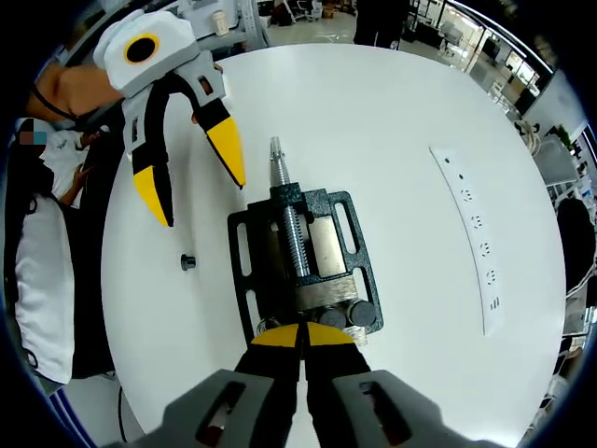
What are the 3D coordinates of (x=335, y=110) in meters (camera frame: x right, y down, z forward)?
(0.053, -0.187, 0.263)

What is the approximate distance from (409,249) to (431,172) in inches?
4.98

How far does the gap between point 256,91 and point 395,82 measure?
293 millimetres

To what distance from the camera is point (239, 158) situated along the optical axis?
0.399ft

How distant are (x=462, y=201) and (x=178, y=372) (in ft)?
1.45

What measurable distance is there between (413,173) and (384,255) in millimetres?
124

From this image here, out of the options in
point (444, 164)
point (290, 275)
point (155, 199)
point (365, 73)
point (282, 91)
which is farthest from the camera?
point (365, 73)

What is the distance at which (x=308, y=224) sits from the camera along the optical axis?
0.603ft

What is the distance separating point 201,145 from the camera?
25.2cm

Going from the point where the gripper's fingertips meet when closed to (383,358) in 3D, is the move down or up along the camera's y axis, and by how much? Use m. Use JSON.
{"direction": "down", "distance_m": 0.074}

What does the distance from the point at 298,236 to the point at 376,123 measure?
0.22m

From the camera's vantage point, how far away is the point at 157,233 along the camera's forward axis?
212 millimetres

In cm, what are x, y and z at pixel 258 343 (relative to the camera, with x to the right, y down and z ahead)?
(-2.0, 5.3, 8.0)

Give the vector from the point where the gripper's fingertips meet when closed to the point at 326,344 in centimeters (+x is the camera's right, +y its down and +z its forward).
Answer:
(0.8, -0.9, -4.5)

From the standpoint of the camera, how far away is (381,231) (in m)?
0.20

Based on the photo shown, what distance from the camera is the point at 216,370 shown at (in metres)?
0.16

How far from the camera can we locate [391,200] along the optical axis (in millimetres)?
216

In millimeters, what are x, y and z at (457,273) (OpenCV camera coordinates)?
(195, 53, 186)

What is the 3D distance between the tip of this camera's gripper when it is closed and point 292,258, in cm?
5.6

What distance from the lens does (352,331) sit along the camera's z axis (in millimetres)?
136

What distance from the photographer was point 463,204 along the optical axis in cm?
21.1

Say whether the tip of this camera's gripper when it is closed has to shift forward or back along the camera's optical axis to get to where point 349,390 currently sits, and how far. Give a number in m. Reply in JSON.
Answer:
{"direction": "back", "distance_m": 0.078}

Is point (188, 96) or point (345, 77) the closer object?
point (188, 96)

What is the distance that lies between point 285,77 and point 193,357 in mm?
475

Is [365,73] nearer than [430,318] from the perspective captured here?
No

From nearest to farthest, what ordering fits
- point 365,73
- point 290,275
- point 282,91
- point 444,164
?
point 290,275 < point 444,164 < point 282,91 < point 365,73

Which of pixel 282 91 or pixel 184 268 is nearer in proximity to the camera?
pixel 184 268
